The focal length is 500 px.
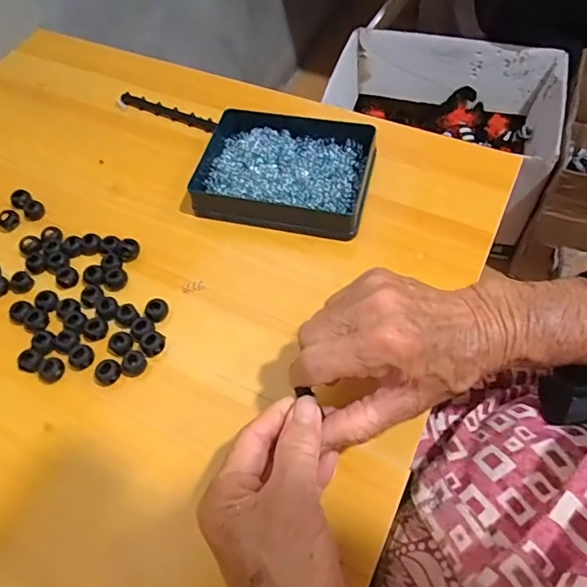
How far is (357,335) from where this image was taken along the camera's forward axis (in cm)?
26.8

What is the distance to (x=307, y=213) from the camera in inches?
15.76

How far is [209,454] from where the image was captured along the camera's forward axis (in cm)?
33.6

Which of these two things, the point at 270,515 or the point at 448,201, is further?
the point at 448,201

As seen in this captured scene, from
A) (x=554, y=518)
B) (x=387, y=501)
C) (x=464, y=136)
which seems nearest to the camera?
(x=554, y=518)

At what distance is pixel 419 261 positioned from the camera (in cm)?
40.2

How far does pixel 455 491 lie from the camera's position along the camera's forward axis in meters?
0.302

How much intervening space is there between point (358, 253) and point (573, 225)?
1.772 feet

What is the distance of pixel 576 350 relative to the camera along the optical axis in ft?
0.958

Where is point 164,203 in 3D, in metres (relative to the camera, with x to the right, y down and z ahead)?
(-0.118, -0.082, 0.452)

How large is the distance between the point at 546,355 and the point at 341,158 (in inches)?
9.53

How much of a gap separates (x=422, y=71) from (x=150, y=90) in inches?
24.87

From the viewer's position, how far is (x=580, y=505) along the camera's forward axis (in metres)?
0.241

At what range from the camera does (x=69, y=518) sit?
1.064 feet

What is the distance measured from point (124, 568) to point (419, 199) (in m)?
0.346

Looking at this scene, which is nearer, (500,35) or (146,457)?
(146,457)

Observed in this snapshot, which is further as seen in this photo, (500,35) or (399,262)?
(500,35)

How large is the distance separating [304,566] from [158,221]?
0.310 meters

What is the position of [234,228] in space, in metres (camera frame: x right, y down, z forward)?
(-0.051, -0.057, 0.430)

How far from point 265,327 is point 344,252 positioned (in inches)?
3.63

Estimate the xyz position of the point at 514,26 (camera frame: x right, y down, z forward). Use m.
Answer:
(0.412, -0.498, 0.911)

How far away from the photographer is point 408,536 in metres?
0.308

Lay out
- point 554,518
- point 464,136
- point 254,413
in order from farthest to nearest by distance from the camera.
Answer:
1. point 464,136
2. point 254,413
3. point 554,518
